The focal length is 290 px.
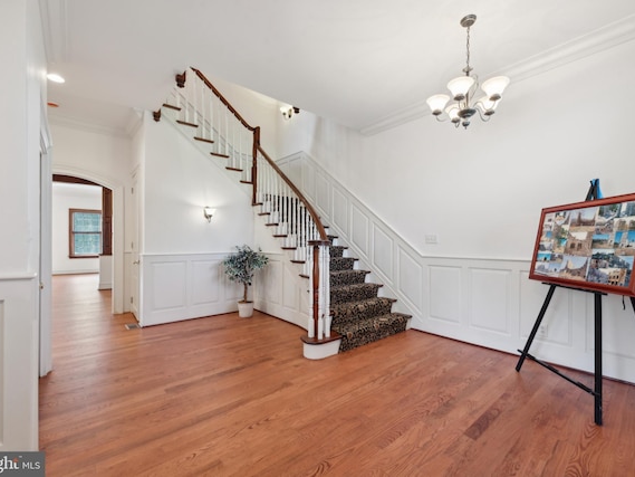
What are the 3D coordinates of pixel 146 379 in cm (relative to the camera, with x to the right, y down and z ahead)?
(-150, 124, 263)

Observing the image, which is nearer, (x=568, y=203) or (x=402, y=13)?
(x=402, y=13)

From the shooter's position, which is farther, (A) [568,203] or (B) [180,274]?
(B) [180,274]

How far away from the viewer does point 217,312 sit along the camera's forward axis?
4896 millimetres

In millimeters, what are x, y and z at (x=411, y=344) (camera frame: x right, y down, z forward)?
(1102, 1242, 3414)

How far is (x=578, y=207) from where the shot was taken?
7.56 feet

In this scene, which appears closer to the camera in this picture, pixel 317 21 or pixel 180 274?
pixel 317 21

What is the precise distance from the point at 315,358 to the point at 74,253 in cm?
1208

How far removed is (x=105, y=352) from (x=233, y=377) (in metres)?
1.68

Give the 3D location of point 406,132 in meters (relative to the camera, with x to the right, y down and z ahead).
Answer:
(1.24, -1.46, 4.02)

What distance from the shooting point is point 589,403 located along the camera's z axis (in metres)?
2.15

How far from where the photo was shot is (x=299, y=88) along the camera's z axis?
11.0 feet

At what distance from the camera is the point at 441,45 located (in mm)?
2565

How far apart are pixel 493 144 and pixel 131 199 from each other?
5.43m

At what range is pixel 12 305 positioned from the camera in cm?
151

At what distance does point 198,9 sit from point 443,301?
3818mm

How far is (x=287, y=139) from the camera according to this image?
21.4 feet

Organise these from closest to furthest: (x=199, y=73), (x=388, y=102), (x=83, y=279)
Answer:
(x=388, y=102), (x=199, y=73), (x=83, y=279)

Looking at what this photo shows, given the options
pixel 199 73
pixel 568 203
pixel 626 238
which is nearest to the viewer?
pixel 626 238

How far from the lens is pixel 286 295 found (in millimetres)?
4502

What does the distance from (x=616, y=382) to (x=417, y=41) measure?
11.1ft

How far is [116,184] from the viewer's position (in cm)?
501

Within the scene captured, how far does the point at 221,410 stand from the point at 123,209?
4287 millimetres
